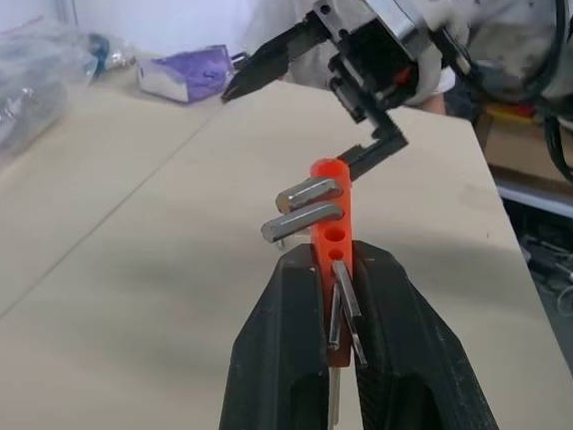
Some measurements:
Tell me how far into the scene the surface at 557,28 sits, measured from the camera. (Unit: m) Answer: 0.211m
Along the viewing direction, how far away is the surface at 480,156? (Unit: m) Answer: 0.584m
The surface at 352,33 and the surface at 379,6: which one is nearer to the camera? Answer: the surface at 379,6
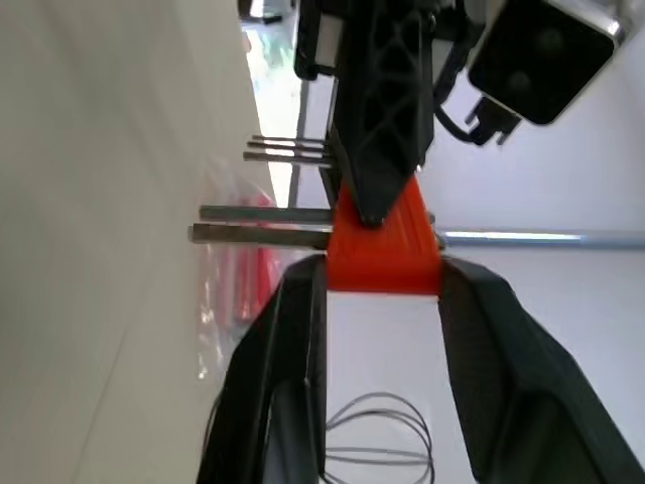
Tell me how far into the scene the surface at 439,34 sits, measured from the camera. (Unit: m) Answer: 0.131m
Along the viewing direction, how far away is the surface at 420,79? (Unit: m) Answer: 0.103m
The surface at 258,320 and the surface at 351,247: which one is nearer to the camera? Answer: the surface at 258,320
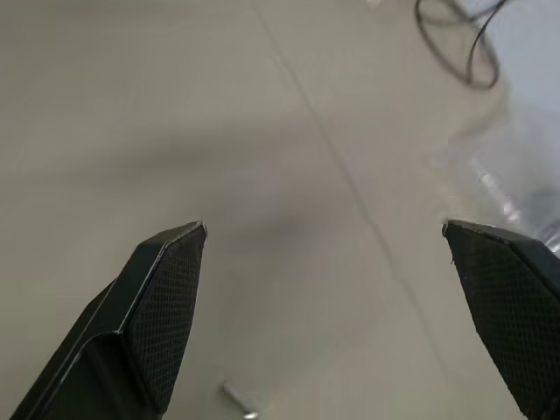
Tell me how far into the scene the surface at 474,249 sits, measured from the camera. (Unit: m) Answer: 0.085m
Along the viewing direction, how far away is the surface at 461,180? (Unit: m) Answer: 0.357m
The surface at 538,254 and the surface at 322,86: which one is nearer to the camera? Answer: the surface at 538,254
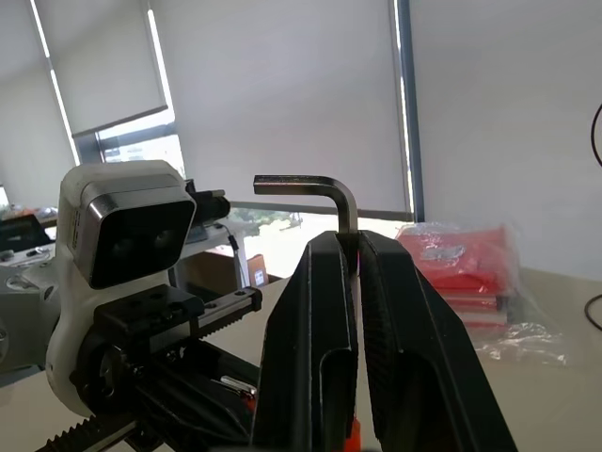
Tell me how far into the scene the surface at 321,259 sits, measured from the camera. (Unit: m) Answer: 0.077m
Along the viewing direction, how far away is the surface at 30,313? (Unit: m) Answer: 0.178m
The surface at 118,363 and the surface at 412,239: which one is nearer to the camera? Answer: the surface at 118,363
